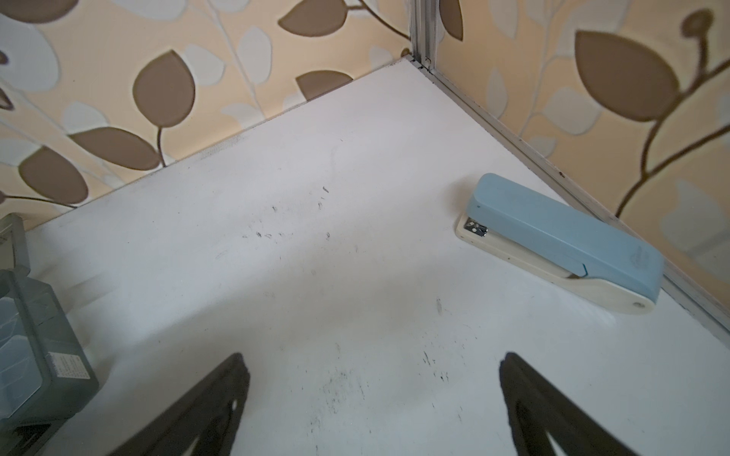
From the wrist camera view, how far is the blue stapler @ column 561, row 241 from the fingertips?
181 millimeters
